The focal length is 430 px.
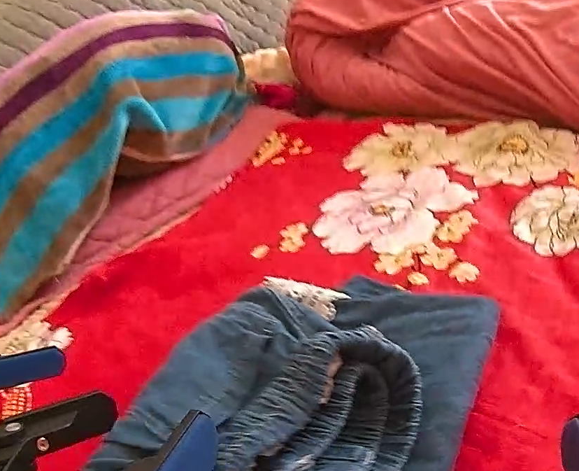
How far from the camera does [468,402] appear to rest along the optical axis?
7.50 inches

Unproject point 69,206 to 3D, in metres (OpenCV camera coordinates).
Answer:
(-0.313, -0.051, 0.550)

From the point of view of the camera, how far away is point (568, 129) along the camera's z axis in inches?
17.74

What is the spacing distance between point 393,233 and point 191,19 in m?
0.627

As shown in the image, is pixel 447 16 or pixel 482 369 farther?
pixel 447 16

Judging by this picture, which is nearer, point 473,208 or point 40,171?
point 473,208

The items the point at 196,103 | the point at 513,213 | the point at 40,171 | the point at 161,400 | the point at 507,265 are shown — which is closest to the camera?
the point at 161,400

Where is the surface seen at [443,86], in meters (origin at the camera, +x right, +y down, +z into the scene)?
(0.224, -0.237, 0.606)

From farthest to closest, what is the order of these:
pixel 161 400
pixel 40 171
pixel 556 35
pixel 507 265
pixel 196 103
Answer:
pixel 196 103, pixel 40 171, pixel 556 35, pixel 507 265, pixel 161 400

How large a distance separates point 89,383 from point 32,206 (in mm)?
317

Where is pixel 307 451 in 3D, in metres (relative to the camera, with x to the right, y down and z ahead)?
(0.005, 0.095, 0.174)

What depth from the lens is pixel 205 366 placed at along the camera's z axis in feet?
0.808

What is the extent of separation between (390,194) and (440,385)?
28.1 centimetres

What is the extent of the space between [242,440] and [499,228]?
282mm

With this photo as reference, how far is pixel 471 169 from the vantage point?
0.442 m

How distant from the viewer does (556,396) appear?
19.3cm

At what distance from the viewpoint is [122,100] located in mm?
570

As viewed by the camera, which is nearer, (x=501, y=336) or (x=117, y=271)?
(x=501, y=336)

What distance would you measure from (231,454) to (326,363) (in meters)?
0.060

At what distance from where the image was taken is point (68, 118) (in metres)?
0.572

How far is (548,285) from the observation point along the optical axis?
10.61 inches

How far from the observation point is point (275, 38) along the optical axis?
119.3 centimetres

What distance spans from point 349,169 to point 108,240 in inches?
14.93
